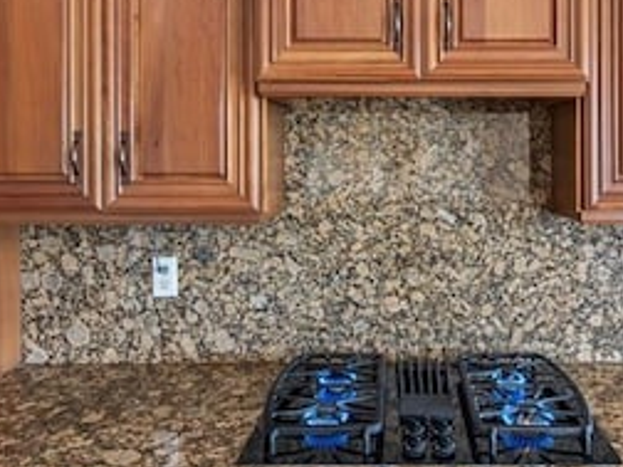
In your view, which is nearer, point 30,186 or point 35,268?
point 30,186

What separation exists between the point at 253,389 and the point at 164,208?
498mm

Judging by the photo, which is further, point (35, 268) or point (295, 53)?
point (35, 268)

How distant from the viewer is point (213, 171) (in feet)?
6.60

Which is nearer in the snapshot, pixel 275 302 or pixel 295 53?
pixel 295 53

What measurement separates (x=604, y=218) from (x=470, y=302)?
0.50 metres

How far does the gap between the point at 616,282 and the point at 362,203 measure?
2.40ft

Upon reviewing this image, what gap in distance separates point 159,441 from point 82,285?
2.41 feet

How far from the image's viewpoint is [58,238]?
2408 millimetres

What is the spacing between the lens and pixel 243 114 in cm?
200

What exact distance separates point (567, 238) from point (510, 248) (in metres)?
0.16

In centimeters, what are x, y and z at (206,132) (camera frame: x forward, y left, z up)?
(200, 24, 24)

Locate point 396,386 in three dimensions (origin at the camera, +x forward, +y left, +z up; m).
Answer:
(2.07, -0.21, -0.37)

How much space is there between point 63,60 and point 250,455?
101 centimetres

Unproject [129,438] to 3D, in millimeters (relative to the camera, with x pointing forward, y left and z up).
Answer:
(1836, 368, -417)

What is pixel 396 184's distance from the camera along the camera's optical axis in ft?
7.54

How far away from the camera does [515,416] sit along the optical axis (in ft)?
5.80

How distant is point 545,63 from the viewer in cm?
186

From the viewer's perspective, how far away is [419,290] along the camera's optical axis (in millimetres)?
2317

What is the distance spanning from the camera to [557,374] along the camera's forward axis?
6.81 feet

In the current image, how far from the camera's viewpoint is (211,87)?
1988 mm
